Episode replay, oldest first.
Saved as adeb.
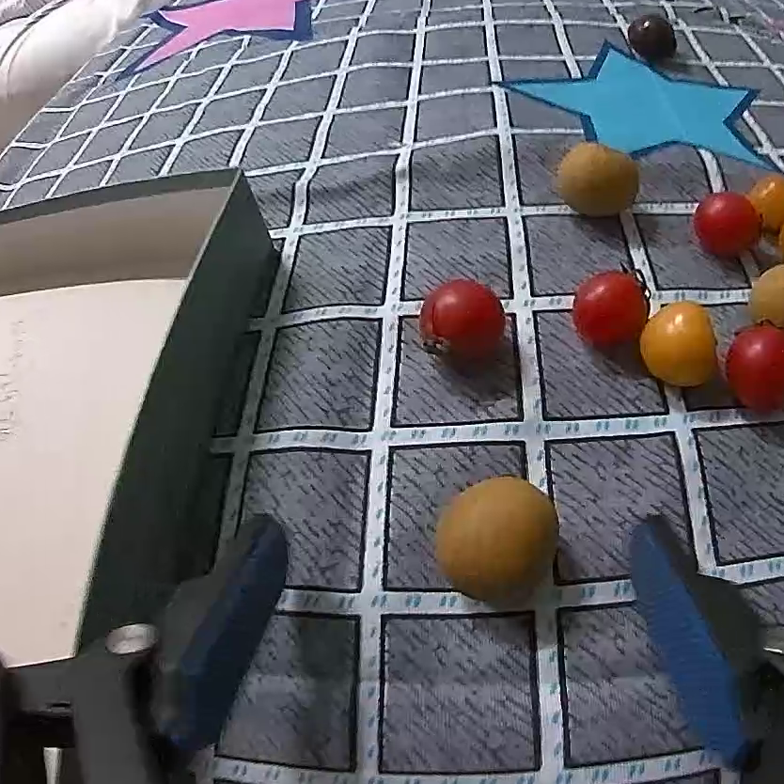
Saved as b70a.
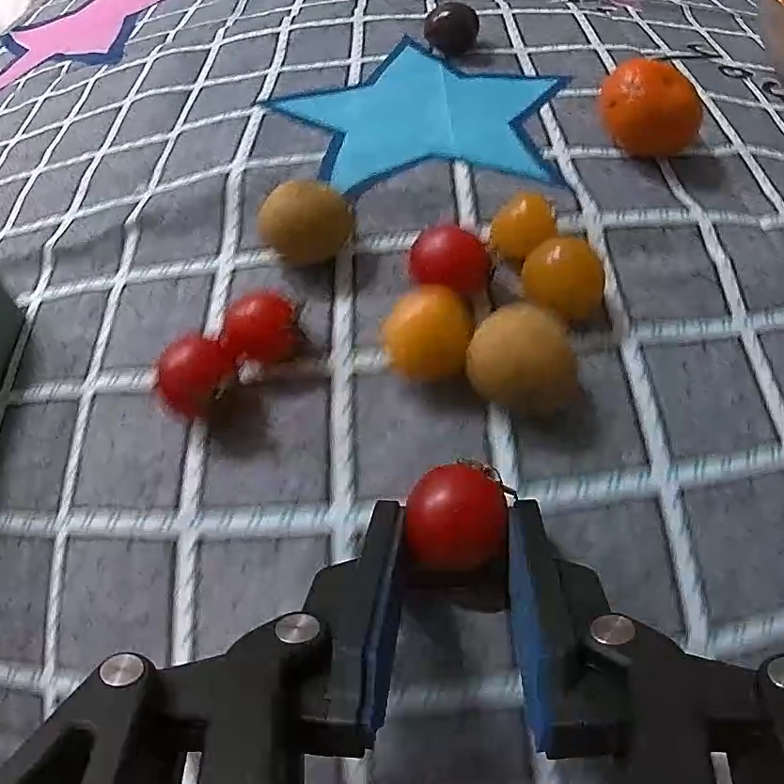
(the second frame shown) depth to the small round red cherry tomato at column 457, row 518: 4.3 inches.
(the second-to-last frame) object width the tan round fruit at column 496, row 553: 1.0 inches.
